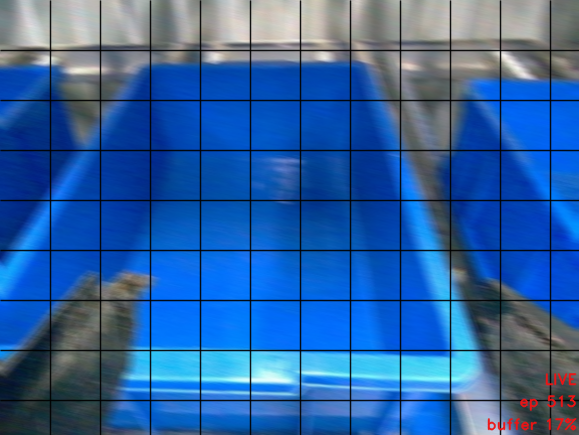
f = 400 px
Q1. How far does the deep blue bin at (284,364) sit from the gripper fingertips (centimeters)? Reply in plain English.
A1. Straight-line range from the fingertips to the deep blue bin at (284,364): 16 cm.

